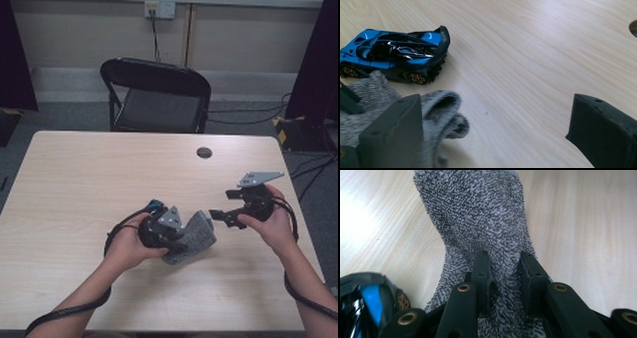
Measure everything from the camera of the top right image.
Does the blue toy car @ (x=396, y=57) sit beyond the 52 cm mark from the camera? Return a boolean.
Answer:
False
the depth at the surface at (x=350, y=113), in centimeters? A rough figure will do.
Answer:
The camera is 15 cm from the surface at (x=350, y=113).
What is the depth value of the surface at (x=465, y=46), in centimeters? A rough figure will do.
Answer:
I'd estimate 27 cm.
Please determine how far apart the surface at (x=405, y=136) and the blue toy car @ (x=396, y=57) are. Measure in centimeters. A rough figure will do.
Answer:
17 cm
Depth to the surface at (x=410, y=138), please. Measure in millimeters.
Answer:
The surface at (x=410, y=138) sits about 76 mm away.
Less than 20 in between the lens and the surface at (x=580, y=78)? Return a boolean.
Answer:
True
